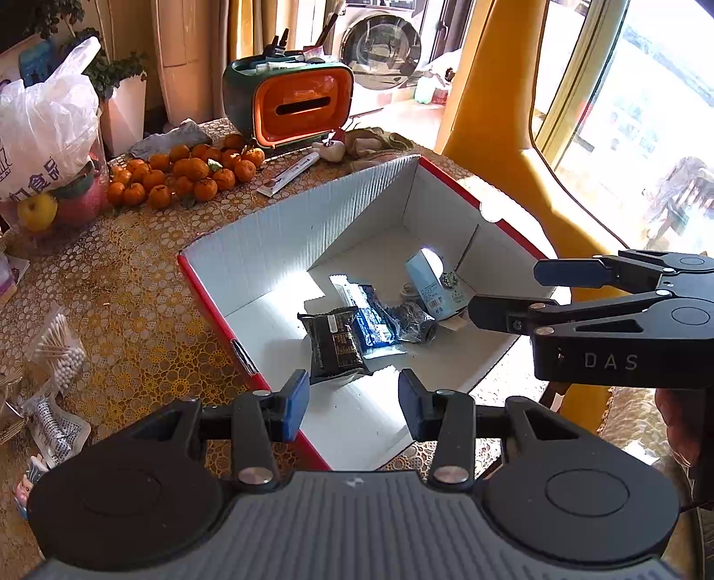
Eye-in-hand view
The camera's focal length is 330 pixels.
Comparing pixel (492, 140) and pixel (429, 122), the smaller distance from the camera belongs to pixel (492, 140).
Of pixel (98, 241) and pixel (519, 263), the one with the larger depth is pixel (98, 241).
The photo places pixel (372, 273) at a depth of 38 centimeters.
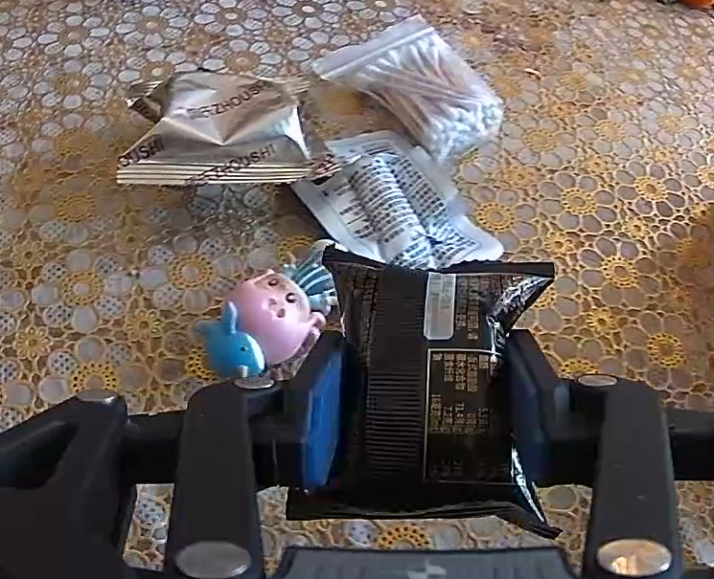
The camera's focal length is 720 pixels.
Comparing pixel (387, 68) and pixel (482, 398), the smaller distance from the camera belongs to pixel (482, 398).
Of pixel (478, 508) and pixel (312, 207), the one with the larger depth is pixel (312, 207).
The photo places pixel (206, 416) at a depth of 9 centimeters.
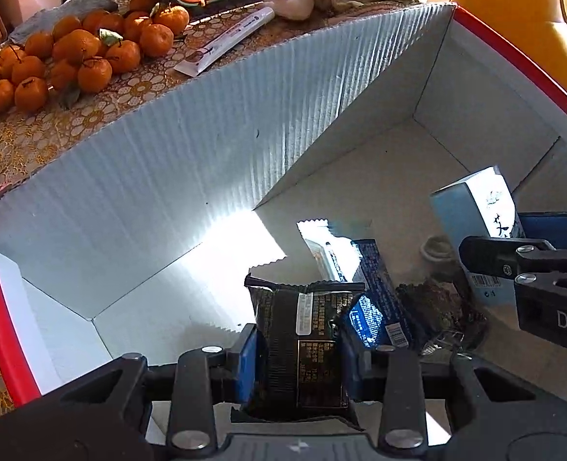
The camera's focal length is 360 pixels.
Comparing pixel (533, 116) and pixel (308, 49), the smaller distance from the camera belongs to pixel (308, 49).
Of pixel (275, 134) and pixel (218, 2), the one with the larger depth is pixel (218, 2).
The photo places pixel (246, 210) at a depth of 22 centimeters.
